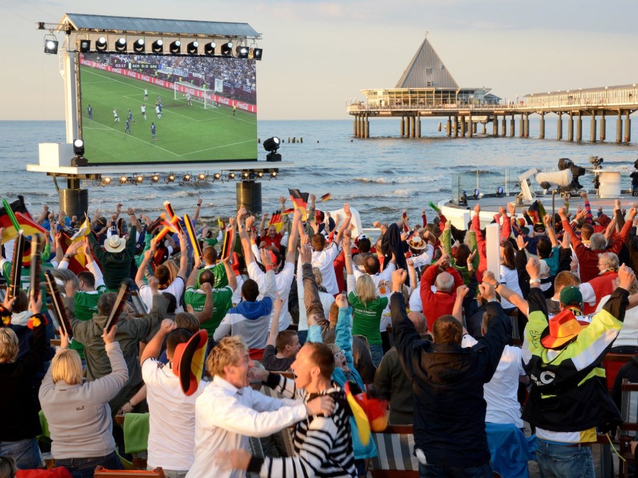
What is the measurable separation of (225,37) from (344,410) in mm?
24369

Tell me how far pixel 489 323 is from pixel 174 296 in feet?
10.1

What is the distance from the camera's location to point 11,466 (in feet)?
12.4

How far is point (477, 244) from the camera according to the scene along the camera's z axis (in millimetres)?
9258

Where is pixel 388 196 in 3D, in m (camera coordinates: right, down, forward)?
(4.25, -2.59, 49.38)

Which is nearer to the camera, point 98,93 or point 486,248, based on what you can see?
point 486,248

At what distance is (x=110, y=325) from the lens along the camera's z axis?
184 inches

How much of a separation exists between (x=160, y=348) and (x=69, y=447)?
0.76 meters

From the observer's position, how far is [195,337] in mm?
4000

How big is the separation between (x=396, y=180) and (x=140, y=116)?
3671 cm

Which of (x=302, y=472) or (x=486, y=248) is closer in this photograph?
(x=302, y=472)

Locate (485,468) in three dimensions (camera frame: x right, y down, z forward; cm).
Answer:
(85, 117, 412)

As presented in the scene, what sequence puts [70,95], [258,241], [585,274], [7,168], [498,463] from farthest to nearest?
[7,168]
[70,95]
[258,241]
[585,274]
[498,463]

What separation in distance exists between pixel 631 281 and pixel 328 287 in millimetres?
4542

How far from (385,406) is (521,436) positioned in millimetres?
1565

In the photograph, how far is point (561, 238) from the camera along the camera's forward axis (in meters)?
11.0

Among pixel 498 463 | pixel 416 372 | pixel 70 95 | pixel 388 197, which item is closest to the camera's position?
pixel 416 372

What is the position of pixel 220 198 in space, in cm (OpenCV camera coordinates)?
(-583, -237, 4769)

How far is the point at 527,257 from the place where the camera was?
28.7 ft

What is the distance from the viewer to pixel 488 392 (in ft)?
16.6

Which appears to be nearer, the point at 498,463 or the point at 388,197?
the point at 498,463

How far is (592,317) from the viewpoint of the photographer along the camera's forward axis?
5.28 m

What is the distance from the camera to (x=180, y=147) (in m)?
26.5
